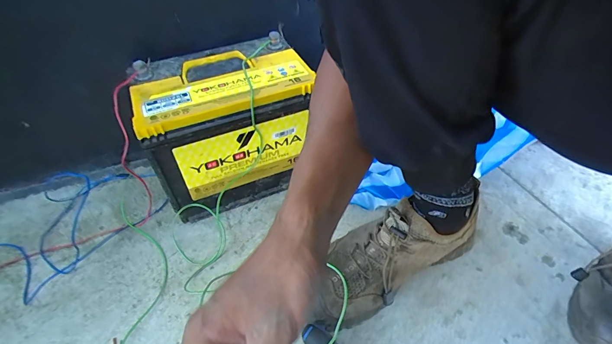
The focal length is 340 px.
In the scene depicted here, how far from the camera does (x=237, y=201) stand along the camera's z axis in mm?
582

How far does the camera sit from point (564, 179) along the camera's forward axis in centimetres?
60.3

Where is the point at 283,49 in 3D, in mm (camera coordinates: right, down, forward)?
(-37, -200, 559)

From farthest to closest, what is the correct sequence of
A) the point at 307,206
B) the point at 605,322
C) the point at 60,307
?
1. the point at 60,307
2. the point at 605,322
3. the point at 307,206

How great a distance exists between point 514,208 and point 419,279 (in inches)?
7.07

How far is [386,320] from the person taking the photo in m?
0.443

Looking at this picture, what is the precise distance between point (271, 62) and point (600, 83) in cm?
39.3

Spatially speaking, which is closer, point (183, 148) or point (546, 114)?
point (546, 114)

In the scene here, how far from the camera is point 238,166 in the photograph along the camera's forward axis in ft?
1.734

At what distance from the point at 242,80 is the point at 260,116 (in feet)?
0.207

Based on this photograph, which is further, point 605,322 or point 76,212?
point 76,212

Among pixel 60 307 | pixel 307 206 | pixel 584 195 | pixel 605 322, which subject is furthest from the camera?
pixel 584 195

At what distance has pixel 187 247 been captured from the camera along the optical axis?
0.544 m

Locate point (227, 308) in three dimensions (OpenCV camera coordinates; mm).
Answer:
(-50, 87, 219)

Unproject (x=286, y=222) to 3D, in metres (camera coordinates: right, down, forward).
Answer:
(-0.015, 0.038, 0.261)

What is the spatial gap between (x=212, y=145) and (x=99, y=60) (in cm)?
18.2

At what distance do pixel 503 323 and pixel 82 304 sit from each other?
22.25 inches

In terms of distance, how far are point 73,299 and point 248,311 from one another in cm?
40.1

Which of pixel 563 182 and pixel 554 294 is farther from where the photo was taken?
pixel 563 182

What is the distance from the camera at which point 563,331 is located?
1.376ft

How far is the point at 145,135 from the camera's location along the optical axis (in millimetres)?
431

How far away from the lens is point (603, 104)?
0.902ft

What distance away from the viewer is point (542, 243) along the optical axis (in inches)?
18.62
